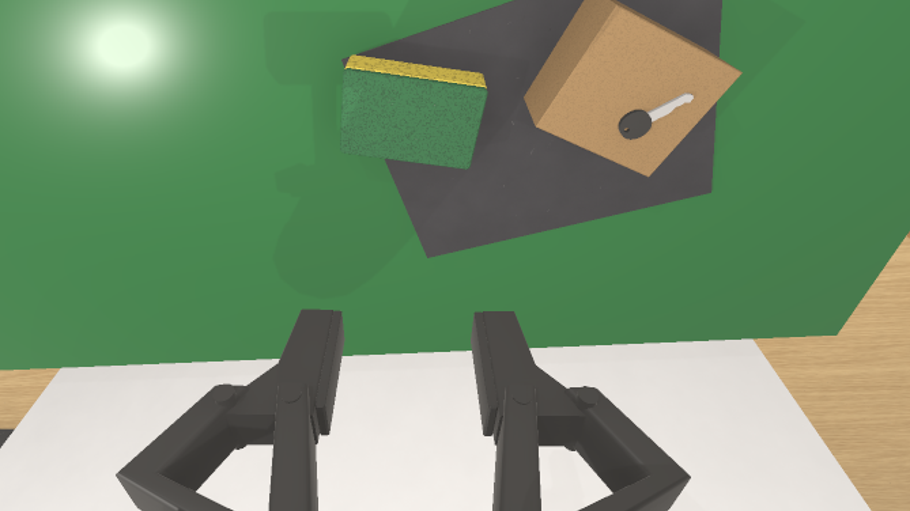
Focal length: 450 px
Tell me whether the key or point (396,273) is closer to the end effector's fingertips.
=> key
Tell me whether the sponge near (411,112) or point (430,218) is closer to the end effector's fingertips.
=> sponge near (411,112)
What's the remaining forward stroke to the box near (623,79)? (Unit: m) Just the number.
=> 0.215
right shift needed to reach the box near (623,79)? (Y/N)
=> Y.
